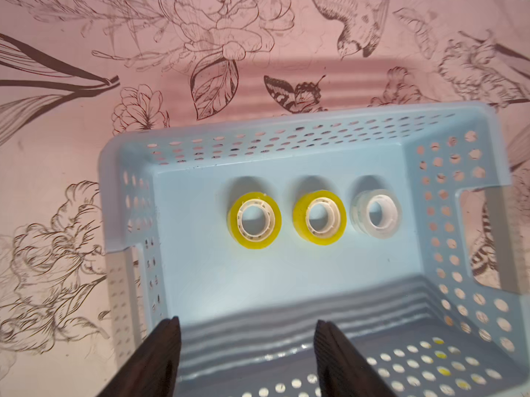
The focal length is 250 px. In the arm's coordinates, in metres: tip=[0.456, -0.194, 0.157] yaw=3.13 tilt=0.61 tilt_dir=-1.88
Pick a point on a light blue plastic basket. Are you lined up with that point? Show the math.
Light blue plastic basket: pixel (443, 333)
Where the gripper would land if lowered vertically: (220, 268)
Offset right in the picture ≈ 0.216 m
Offset up in the picture ≈ -0.062 m
Picture right, in the arm's axes = (cos(yaw), sin(yaw)) = (cos(3.13), sin(3.13)) = (-1.000, 0.012)
Picture up, in the arm's axes = (-sin(yaw), cos(yaw)) = (-0.012, -1.000)
Move = offset right × picture right + offset up × picture up = 0.216 × (-1.000, 0.012) + (-0.062) × (-0.012, -1.000) = (-0.215, 0.065) m
Target = tip + move = (0.456, -0.194) + (-0.215, 0.065) = (0.241, -0.129) m
Distance to move = √((-0.215)² + 0.065²) = 0.225 m
Lined up (within 0.02 m)? 0.225 ≥ 0.02, so no
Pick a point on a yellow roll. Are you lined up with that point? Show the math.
Yellow roll: pixel (323, 237)
Where the gripper would land if lowered vertically: (220, 268)
Offset right in the picture ≈ 0.096 m
Offset up in the picture ≈ 0.027 m
Picture right, in the arm's axes = (cos(yaw), sin(yaw)) = (cos(3.13), sin(3.13)) = (-1.000, 0.012)
Picture up, in the arm's axes = (-sin(yaw), cos(yaw)) = (-0.012, -1.000)
Move = offset right × picture right + offset up × picture up = 0.096 × (-1.000, 0.012) + 0.027 × (-0.012, -1.000) = (-0.096, -0.026) m
Target = tip + move = (0.456, -0.194) + (-0.096, -0.026) = (0.360, -0.220) m
Distance to move = √((-0.096)² + (-0.026)²) = 0.099 m
Lined up (within 0.02 m)? 0.099 ≥ 0.02, so no
